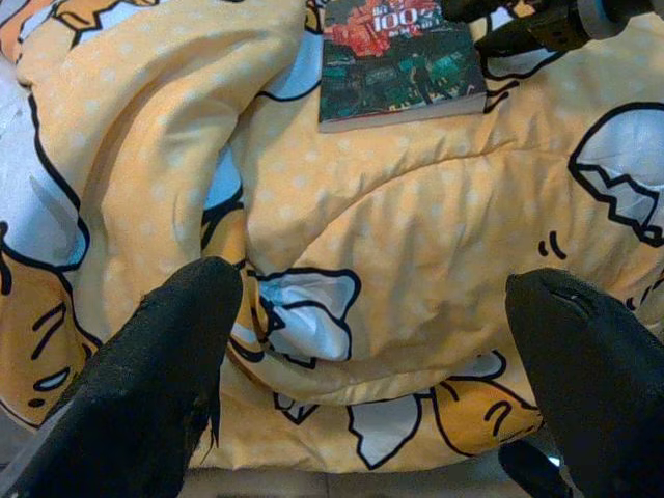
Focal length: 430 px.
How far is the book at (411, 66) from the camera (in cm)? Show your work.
Physical size ≈ 14.3 cm
Endpoints: (323, 66), (479, 66)
Size in pixels = 479 - 323 = 156 px
Distance = focal length × physical size / size in pixels = 430 × 14.3 / 156 = 39.4 cm
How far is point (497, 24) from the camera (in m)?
0.39
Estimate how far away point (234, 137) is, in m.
0.36
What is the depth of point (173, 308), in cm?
7.2
